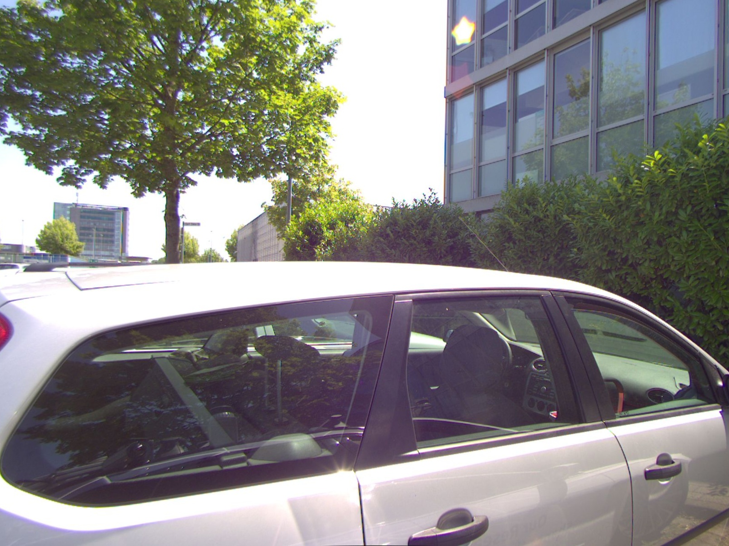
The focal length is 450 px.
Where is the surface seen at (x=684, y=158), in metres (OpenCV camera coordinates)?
(3.41, -1.18, 4.66)

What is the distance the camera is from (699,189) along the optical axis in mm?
4565

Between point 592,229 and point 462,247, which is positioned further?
point 462,247

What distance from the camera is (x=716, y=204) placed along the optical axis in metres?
4.36

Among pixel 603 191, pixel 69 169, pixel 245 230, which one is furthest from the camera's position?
pixel 245 230

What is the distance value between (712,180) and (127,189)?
38.7 feet

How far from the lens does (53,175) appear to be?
9.81 meters

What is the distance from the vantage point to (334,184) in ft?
66.6

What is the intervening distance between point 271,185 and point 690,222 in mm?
16778

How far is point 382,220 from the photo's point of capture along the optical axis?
31.4 ft

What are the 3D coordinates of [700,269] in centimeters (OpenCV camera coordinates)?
(347, -4, 450)

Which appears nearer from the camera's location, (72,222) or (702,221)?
(702,221)

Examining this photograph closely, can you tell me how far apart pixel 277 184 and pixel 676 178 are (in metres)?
17.3

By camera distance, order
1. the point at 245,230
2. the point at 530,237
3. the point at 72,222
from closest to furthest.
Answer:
the point at 530,237 → the point at 245,230 → the point at 72,222

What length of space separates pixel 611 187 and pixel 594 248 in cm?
74

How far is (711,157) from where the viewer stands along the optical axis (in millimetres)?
4596

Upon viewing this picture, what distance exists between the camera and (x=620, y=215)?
5.16 meters

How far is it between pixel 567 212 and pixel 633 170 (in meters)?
1.38

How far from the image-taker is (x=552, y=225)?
22.5ft

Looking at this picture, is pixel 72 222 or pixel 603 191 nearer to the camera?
pixel 603 191

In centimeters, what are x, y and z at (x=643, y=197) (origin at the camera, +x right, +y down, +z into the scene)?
(315, -82, 495)

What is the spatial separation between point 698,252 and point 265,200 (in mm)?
17476

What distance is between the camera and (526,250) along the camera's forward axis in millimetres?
7127
